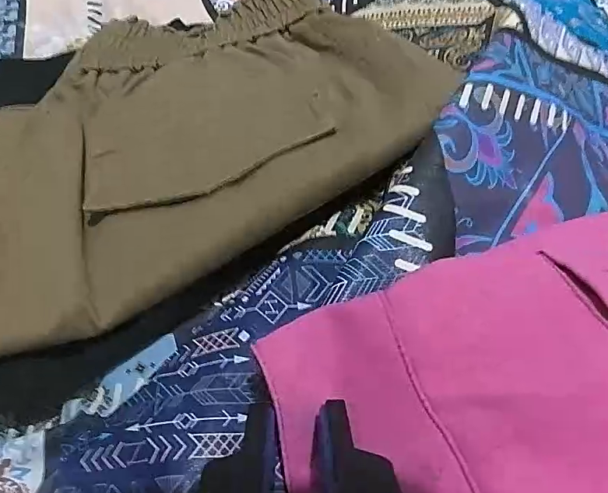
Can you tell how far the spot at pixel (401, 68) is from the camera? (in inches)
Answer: Roughly 8.4 inches.
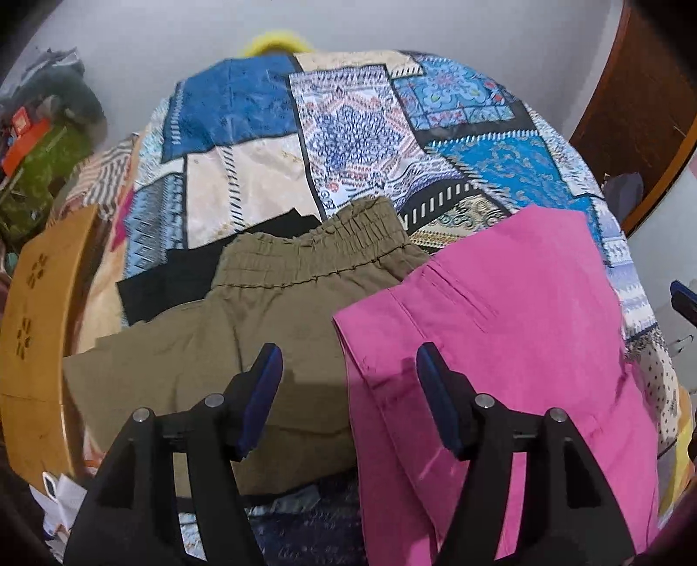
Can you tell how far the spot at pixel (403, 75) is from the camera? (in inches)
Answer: Roughly 14.0 inches.
